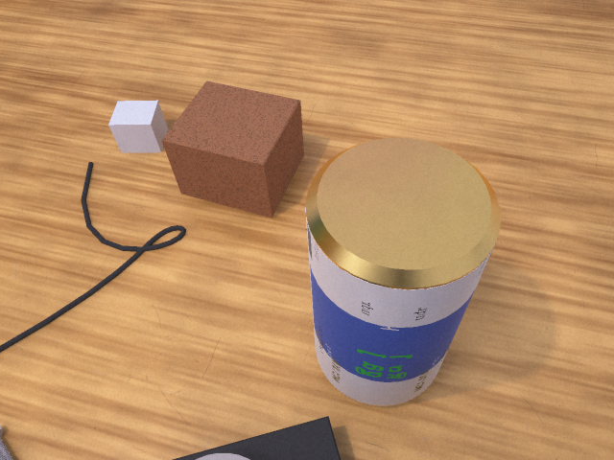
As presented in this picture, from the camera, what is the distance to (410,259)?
0.155m

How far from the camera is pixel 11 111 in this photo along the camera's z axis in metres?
0.398

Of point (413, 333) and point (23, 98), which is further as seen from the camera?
point (23, 98)

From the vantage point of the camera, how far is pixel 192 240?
315mm

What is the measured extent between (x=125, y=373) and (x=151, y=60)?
0.913 feet

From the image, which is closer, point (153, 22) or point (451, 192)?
point (451, 192)

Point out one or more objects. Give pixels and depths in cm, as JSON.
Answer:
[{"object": "can", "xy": [394, 263], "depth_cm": 15.4}, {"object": "block", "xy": [138, 126], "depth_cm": 34.4}, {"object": "box", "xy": [236, 147], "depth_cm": 29.1}]

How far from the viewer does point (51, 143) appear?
0.374 meters

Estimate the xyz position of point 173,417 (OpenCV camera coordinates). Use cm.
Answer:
(-6.6, 9.3, 25.0)

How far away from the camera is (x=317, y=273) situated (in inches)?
7.15

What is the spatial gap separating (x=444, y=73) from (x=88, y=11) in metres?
0.340

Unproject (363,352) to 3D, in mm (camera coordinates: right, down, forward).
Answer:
(22, 48, 198)

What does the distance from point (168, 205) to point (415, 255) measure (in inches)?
8.58

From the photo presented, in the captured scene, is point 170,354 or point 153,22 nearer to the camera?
point 170,354

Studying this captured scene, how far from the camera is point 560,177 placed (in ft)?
1.091

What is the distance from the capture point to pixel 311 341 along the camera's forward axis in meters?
0.271

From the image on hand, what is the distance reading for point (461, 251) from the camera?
0.511ft

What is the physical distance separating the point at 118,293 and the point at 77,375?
0.050m
